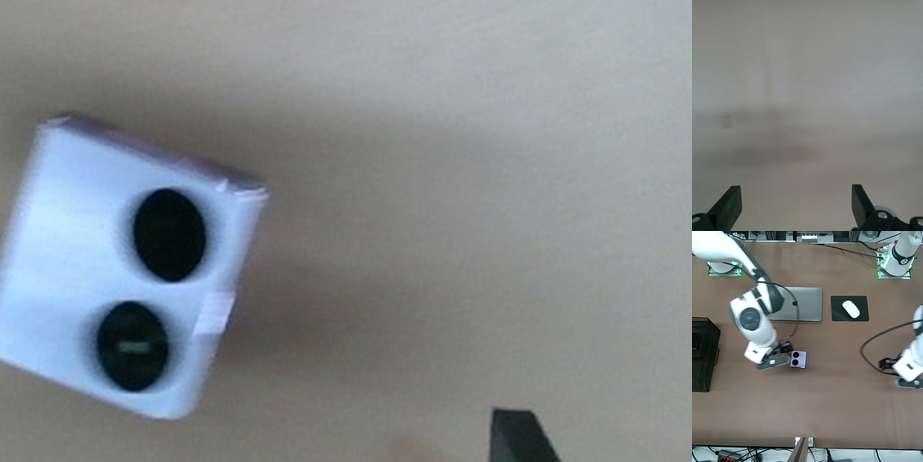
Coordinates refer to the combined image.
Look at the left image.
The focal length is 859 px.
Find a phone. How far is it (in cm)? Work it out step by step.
Position in the image: (120, 268)
Edge pixels: (75, 390), (159, 150)
Size in pixels = sqrt((159 - 75)^2 + (390 - 150)^2) = 254 px
Real size: about 8.5 cm
Distance = focal length * real size / size in pixels = 859 * 8.5 / 254 = 28.7 cm
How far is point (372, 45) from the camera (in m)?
0.287
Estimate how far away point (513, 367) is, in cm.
29.1
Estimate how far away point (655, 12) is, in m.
0.278
